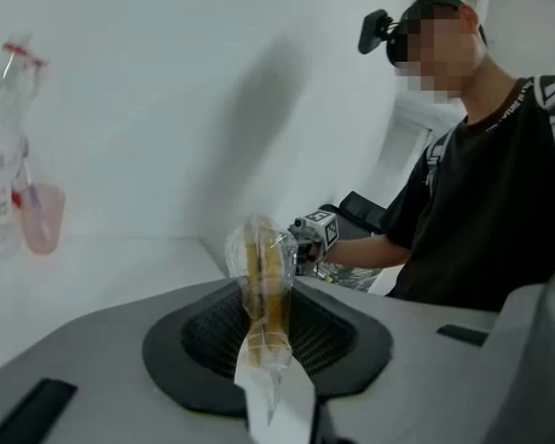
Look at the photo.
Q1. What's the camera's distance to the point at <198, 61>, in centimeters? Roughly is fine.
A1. 23 cm

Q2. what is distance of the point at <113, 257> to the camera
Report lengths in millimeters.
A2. 279 mm

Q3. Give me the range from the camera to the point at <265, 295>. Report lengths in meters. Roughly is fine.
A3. 0.11 m

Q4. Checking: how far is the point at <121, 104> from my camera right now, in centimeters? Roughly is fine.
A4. 19 cm

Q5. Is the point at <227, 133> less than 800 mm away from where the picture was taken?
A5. yes

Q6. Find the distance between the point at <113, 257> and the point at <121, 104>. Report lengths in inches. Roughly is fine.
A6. 11 in

